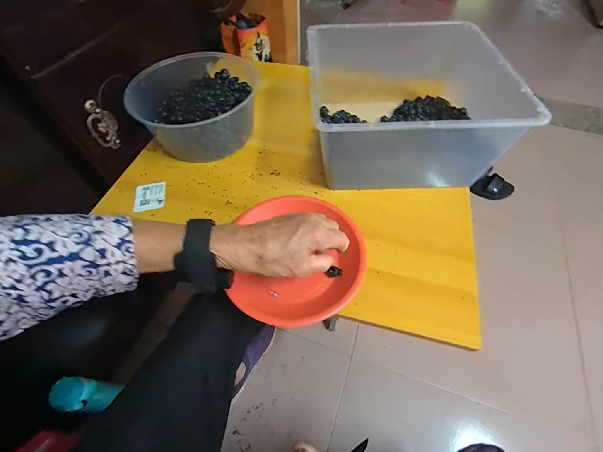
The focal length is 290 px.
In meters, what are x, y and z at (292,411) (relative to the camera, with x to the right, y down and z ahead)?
(-0.023, 0.464, 0.717)

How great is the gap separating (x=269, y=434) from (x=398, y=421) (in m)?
0.312

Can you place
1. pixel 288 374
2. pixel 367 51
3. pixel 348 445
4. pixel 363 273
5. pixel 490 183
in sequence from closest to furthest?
pixel 363 273, pixel 367 51, pixel 348 445, pixel 288 374, pixel 490 183

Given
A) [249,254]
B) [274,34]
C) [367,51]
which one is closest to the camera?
[249,254]

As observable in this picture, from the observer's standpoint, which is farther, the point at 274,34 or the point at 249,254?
the point at 274,34

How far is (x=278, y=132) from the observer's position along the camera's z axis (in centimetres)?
60.6

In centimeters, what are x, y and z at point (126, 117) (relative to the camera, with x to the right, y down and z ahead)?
(-33.4, -20.7, 54.9)

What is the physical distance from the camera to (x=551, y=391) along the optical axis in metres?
0.763

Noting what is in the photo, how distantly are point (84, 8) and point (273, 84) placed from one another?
0.367 meters

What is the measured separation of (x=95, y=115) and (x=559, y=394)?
1.223 metres

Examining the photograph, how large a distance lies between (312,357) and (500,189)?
0.894 meters

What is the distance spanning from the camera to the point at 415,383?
74.0 centimetres

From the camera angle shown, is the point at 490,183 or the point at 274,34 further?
the point at 274,34

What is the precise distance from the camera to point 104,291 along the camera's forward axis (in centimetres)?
25.8

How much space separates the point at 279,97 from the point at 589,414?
106.6cm

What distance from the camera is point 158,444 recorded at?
1.207ft

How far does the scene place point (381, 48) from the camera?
55.3 centimetres

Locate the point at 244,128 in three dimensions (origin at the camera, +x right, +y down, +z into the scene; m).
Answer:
(-0.112, -0.192, 0.563)

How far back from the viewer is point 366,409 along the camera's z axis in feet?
2.356

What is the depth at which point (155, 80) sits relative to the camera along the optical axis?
55.4 centimetres

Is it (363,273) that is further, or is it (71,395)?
(71,395)

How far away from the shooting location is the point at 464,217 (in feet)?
1.469

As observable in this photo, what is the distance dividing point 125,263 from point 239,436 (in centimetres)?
63.2
